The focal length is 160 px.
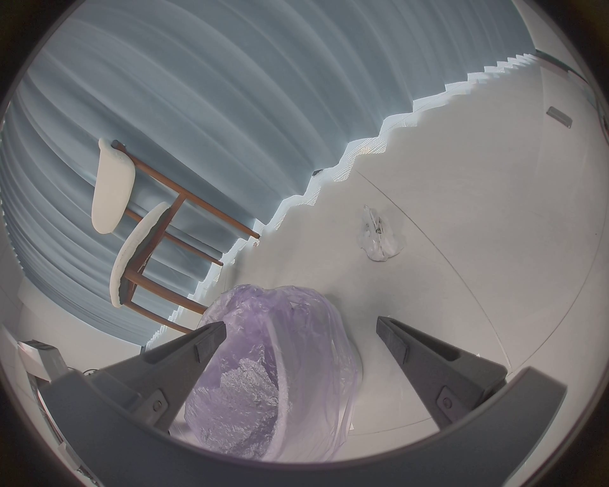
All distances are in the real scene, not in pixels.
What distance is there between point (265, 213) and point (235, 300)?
0.567 m

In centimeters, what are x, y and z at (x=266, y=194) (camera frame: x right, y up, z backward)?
(-16.0, 21.3, -69.2)

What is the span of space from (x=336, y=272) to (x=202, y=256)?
78.7 cm

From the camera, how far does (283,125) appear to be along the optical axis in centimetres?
49.7

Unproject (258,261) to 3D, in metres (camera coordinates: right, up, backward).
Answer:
(-0.188, -0.073, -0.675)

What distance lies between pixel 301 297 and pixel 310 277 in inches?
10.59

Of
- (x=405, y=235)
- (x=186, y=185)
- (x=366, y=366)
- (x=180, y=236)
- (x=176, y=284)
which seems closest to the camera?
(x=366, y=366)

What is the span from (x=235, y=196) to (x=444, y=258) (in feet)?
2.253

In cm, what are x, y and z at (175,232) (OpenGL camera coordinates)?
(-65.7, 5.9, -71.2)

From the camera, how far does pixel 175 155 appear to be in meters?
0.436

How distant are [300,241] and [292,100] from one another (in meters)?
0.454

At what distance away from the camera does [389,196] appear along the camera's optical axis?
0.403 metres

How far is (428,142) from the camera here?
38.0 centimetres

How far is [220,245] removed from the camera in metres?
0.855

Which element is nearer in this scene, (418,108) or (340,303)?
(340,303)

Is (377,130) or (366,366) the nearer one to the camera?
(366,366)

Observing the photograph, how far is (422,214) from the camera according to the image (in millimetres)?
320

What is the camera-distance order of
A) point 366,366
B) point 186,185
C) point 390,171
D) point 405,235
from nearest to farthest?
point 366,366, point 405,235, point 390,171, point 186,185

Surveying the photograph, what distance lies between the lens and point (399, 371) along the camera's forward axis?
21.6cm

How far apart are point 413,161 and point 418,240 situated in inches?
10.18

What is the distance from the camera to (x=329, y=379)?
130 mm

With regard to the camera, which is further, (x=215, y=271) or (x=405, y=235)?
(x=215, y=271)

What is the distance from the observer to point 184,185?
551 mm
